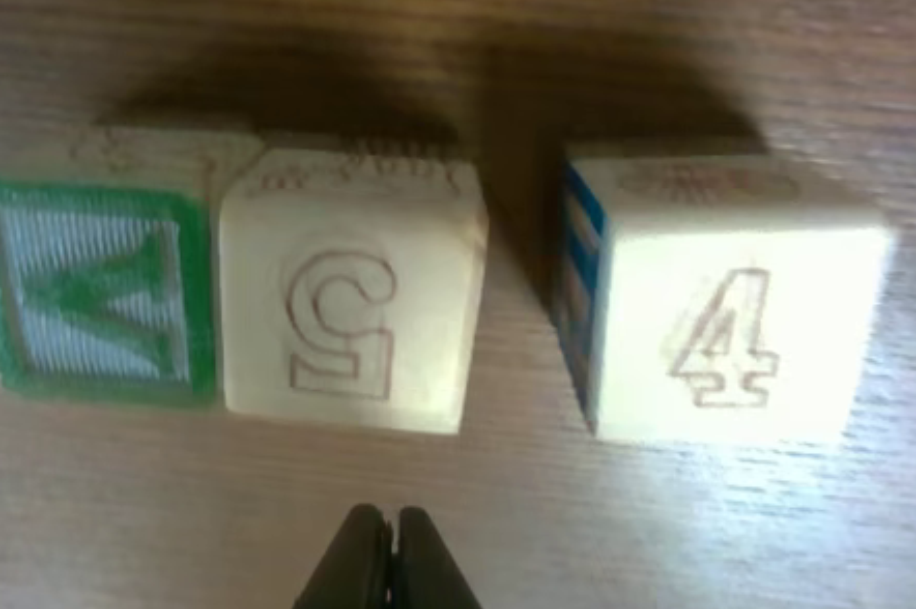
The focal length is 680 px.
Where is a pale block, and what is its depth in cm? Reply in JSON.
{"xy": [726, 251], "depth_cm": 7.4}
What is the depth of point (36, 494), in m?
0.135
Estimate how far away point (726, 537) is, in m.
0.129
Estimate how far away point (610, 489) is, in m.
0.126
